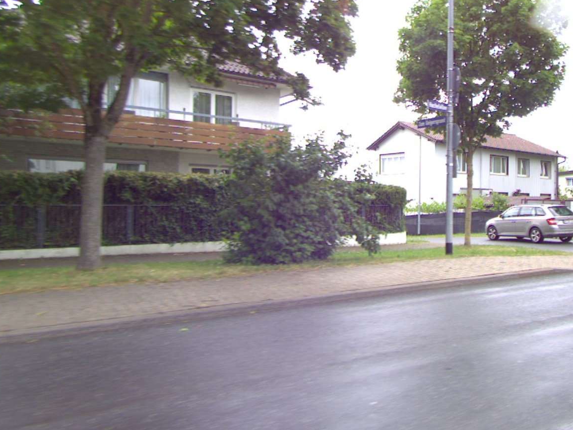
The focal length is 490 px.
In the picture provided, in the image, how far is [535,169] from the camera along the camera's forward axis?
4145 centimetres

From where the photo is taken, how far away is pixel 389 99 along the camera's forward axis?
14.4 metres

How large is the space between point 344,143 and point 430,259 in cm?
309

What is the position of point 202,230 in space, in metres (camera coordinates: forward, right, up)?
(13.98, -2.30, -0.41)

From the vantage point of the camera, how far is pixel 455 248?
12102 millimetres

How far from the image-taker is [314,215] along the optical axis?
1060 centimetres

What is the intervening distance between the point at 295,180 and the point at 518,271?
4480mm

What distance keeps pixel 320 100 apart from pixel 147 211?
6.25m

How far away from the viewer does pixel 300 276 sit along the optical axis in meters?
7.31

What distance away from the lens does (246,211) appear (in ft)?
33.3

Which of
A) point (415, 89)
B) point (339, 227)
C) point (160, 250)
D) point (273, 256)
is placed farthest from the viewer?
point (415, 89)

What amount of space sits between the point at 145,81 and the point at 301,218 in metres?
10.7

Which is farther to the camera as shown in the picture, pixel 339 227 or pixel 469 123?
pixel 469 123

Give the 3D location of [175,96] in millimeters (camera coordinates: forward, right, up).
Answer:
(18418, -4032, 4222)

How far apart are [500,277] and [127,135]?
12.3 metres

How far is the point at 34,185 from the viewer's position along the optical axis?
471 inches

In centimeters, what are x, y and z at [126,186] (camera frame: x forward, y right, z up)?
(1308, -408, 71)

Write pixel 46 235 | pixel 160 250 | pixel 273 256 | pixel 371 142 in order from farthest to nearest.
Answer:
pixel 371 142 > pixel 160 250 > pixel 46 235 > pixel 273 256

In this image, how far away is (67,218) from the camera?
12.5 metres

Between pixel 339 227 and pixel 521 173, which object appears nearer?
pixel 339 227

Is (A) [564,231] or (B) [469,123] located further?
(A) [564,231]

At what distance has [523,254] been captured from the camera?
10.1 metres

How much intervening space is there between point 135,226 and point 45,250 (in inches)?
85.5
